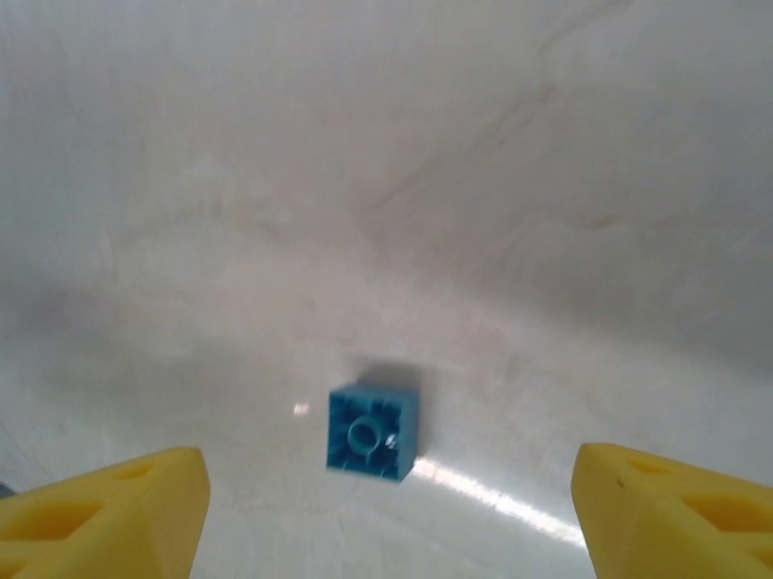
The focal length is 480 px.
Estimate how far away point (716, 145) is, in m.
0.162
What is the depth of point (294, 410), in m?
0.222
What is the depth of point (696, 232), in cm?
16.4
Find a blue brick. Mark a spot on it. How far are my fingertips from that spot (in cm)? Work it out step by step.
Where the fingertips would meet: pixel (388, 470), depth ≈ 9.3 cm
Blue brick: pixel (375, 419), depth ≈ 18.5 cm
Forward = object depth - fingertip depth = 18.5 - 9.3 = 9.2 cm
Right of the fingertips ≈ -0.4 cm
Down from the fingertips ≈ 1.5 cm
Distance = √(forward² + right² + down²) = √(9.2² + (-0.4)² + 1.5²) = 9.3 cm
